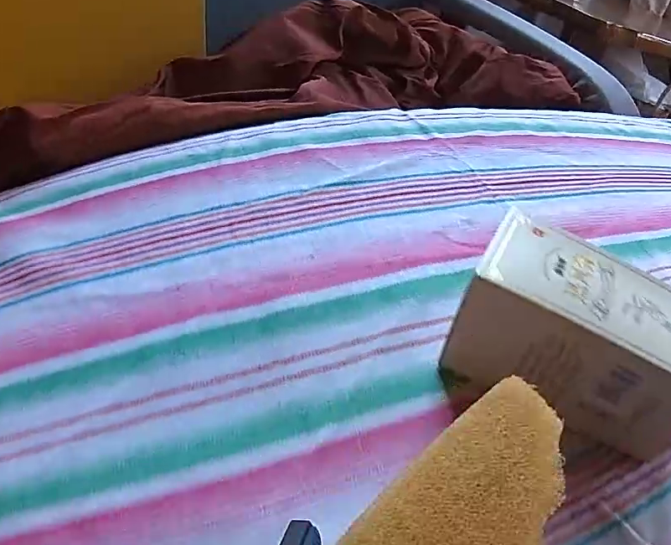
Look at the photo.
(1) What's the depth to the spot at [452, 269]?
Solution: 0.239 meters
(2) 0.1 meters: is the spot at [389, 403] farther than that from the camera?
Solution: yes
(3) Not the pixel distance, the real one: how far is the spot at [389, 403] from the spot at [49, 355]?
Solution: 0.139 meters
(4) Can you measure the spot at [591, 185] to the spot at [452, 269]?
Solution: 0.153 meters
(5) In terms of distance from the camera, does the spot at [49, 355] exceed the spot at [591, 185]?
Solution: no
